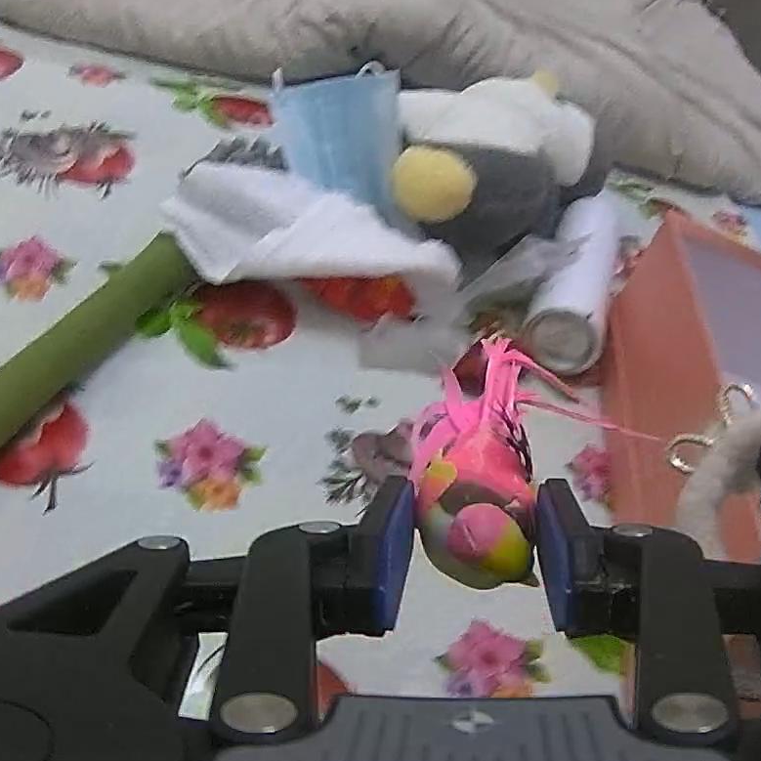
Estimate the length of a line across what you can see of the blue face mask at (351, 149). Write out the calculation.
Physical size ≈ 8.3 cm
Edge pixels: (282, 155), (401, 146)
Apparent size = √((401 − 282)² + (155 − 146)²) = 119 px
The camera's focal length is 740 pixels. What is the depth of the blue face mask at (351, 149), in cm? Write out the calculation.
Distance = focal length × physical size ÷ apparent size = 740 × 8.3 ÷ 119 = 51.6 cm
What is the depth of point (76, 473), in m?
0.320
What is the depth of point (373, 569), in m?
0.101
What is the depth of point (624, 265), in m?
0.684
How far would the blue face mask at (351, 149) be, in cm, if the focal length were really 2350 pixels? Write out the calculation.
Distance = focal length × physical size ÷ apparent size = 2350 × 8.3 ÷ 119 = 163.9 cm
